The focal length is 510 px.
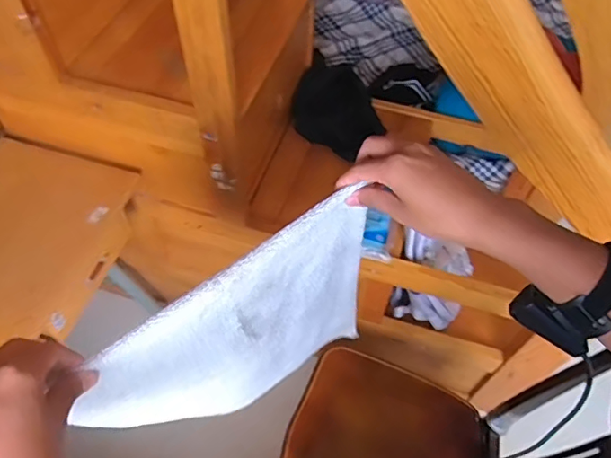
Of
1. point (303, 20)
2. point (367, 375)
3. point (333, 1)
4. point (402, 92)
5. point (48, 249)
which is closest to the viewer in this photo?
point (48, 249)

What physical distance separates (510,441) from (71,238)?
38.15 inches

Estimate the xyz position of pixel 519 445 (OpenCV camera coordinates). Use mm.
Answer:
(437, 442, 1040)

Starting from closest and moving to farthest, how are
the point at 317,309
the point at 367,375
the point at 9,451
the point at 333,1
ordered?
1. the point at 9,451
2. the point at 317,309
3. the point at 367,375
4. the point at 333,1

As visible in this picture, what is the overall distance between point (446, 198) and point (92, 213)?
0.796 meters

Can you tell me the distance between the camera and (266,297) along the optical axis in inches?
20.66

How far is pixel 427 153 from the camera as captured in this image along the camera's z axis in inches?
17.25

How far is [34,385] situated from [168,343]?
0.134 metres

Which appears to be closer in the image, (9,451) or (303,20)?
(9,451)

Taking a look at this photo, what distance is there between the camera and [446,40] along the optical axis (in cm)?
62.9

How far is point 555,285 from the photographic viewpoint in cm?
41.1

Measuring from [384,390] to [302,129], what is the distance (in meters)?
0.659

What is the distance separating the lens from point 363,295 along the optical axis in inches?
49.70

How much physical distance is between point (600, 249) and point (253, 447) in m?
1.299

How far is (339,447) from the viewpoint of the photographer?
1.042 metres

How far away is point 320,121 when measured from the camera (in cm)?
131.0

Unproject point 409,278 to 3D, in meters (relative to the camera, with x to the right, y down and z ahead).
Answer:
(0.227, 0.109, 1.118)

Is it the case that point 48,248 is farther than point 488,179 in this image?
No

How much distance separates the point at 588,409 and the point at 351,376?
0.454 m

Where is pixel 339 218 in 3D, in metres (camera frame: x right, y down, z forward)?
(0.034, -0.010, 0.507)

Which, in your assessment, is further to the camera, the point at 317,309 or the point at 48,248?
the point at 48,248

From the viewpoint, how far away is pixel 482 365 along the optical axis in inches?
51.99

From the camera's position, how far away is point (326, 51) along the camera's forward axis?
1740 millimetres
